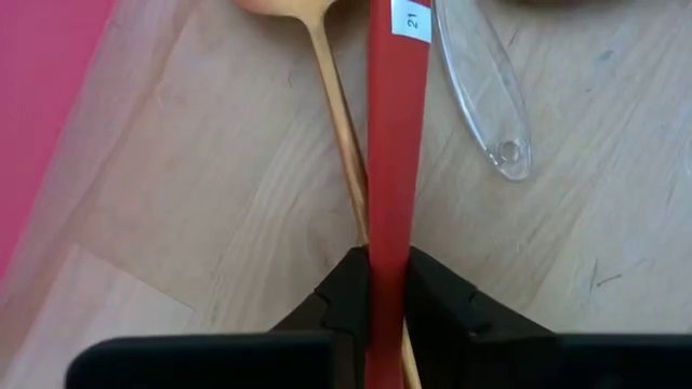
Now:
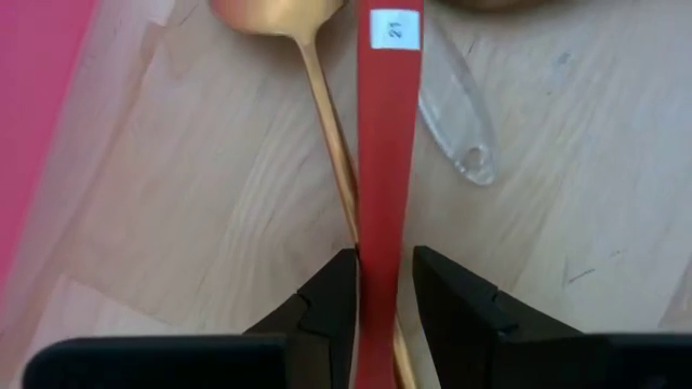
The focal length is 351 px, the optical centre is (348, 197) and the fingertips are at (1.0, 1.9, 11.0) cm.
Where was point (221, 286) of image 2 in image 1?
[238, 267]
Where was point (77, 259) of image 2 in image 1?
[92, 232]
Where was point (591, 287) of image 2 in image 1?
[618, 293]
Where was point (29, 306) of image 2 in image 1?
[40, 274]
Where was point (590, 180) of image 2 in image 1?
[626, 182]
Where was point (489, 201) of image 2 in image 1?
[520, 197]
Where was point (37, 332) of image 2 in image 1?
[47, 301]
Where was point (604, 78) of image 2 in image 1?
[647, 78]
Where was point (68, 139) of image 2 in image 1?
[90, 107]
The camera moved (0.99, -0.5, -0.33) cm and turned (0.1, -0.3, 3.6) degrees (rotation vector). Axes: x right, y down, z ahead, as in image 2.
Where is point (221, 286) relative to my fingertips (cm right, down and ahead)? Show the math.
In image 1: (238, 267)
Lens distortion: small
With the camera's turn undone = (238, 267) rotated by (-0.1, 0.3, -3.6) degrees = (245, 274)
Parallax in x = 245 - 221 = 24 px
Pixels from centre = 245 - 348 = -103 px
Depth = (focal length × move right - pixels from centre × move ahead) / parallax = (351 × 0.99 - (-103) × (-0.33)) / 24 = (347.49 - 33.99) / 24 = 313.5 / 24 = 13.1 cm
Right of the camera = (x - centre x) × depth / focal length = (221 - 348) × 13.1 / 351 = -4.7 cm
Down from the camera = (y - centre y) × depth / focal length = (286 - 197) × 13.1 / 351 = 3.3 cm
Offset = (right, down, depth) - fingertips = (-4.7, 3.3, 13.1) - (1.0, 1.9, 11.0) = (-5.7, 1.4, 2.1) cm
If I closed now, would that point be between the fingertips? no
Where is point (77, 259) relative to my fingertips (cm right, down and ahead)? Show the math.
In image 1: (92, 232)
Lens distortion: small
With the camera's turn undone = (92, 232) rotated by (-0.1, 0.3, -3.6) degrees = (97, 248)
Parallax in x = 97 - 77 = 20 px
Pixels from centre = 97 - 348 = -251 px
Depth = (focal length × move right - pixels from centre × move ahead) / parallax = (351 × 0.99 - (-251) × (-0.33)) / 20 = (347.49 - 82.83) / 20 = 264.66 / 20 = 13.2 cm
Right of the camera ≈ -10.4 cm
Down from the camera ≈ 2.4 cm
Offset = (right, down, depth) - fingertips = (-10.4, 2.4, 13.2) - (1.0, 1.9, 11.0) = (-11.4, 0.5, 2.2) cm
If I closed now, would that point be between the fingertips? no
